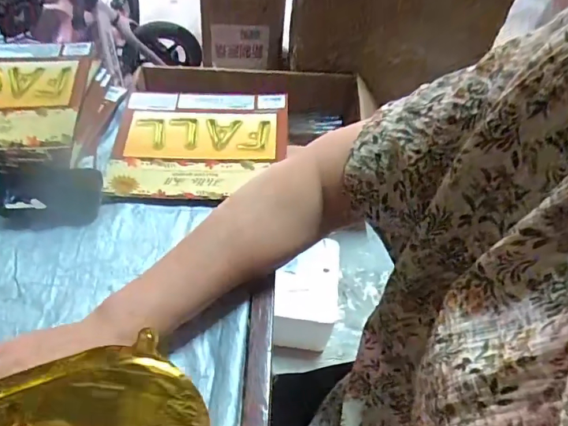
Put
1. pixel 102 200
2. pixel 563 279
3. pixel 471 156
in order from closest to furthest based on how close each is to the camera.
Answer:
pixel 563 279
pixel 471 156
pixel 102 200

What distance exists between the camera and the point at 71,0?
1.361 metres

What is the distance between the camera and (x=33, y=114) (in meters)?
0.482

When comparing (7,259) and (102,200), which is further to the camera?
(102,200)

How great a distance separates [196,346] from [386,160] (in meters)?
0.213

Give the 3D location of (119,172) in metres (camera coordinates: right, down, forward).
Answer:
(-0.180, -0.044, 0.480)

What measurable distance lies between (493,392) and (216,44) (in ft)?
4.717

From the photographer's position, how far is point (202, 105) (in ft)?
1.821

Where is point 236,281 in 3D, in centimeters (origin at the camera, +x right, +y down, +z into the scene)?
(-4.0, 5.8, 36.7)

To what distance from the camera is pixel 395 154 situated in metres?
0.338

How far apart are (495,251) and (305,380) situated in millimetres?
338

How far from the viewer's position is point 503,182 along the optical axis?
0.292m

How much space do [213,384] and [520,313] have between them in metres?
0.220

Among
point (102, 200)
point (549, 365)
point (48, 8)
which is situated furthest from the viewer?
point (48, 8)

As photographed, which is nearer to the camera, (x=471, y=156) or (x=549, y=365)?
(x=549, y=365)

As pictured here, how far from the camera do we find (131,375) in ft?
0.960

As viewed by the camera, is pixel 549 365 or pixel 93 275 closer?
pixel 549 365

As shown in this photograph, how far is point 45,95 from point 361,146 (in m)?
0.361

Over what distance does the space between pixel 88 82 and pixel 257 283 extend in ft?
1.094

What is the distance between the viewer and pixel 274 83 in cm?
148.3

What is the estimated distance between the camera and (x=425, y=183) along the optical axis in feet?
1.077

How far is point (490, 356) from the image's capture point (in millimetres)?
258

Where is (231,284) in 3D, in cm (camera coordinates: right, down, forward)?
(-4.4, 5.9, 36.4)
